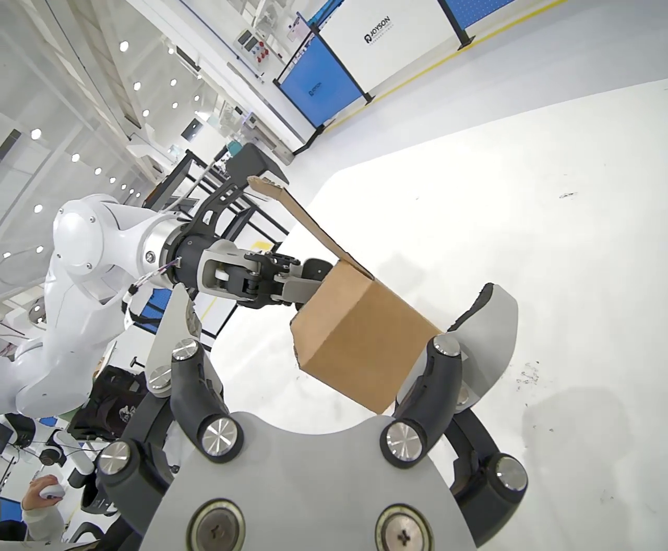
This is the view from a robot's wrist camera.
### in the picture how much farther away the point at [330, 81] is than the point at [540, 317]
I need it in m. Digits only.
3.070

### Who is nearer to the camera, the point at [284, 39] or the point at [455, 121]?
point at [455, 121]

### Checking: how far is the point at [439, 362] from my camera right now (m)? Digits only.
0.072

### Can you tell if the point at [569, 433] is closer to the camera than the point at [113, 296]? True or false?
True.

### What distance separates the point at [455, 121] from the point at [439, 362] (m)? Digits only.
1.990

